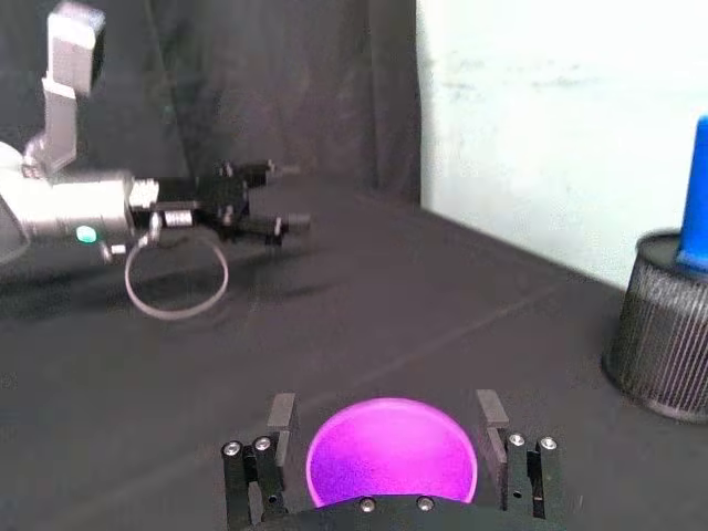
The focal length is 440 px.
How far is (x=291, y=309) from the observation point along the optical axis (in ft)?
1.396

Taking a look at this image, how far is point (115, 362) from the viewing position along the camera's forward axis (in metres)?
0.363

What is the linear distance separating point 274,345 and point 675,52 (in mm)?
621

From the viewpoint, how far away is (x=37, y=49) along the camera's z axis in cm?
63.0

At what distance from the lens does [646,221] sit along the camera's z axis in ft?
2.117

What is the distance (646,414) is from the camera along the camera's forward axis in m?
0.282

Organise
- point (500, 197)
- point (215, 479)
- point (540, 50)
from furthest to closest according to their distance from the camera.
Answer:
point (500, 197) > point (540, 50) > point (215, 479)

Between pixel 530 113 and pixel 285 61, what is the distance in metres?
0.453

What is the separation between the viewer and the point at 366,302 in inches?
16.93

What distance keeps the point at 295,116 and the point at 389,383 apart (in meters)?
0.658

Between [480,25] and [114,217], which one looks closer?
[114,217]

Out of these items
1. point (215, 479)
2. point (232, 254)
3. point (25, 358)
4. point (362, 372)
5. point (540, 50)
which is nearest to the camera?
point (215, 479)

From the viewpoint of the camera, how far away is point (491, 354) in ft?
1.142

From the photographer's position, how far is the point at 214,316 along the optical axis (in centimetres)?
42.0

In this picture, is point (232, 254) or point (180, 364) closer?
point (180, 364)

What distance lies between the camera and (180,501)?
0.244m

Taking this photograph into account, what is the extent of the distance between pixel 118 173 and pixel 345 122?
1.921 ft

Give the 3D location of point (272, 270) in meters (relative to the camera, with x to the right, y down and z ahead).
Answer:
(-0.093, 0.005, 0.505)

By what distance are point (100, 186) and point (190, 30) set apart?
501 mm

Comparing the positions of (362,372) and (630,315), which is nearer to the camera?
(630,315)

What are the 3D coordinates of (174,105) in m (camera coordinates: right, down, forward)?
(-0.307, -0.276, 0.742)

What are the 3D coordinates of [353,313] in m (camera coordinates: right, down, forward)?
(0.000, 0.045, 0.414)

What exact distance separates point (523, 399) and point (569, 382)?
0.041m
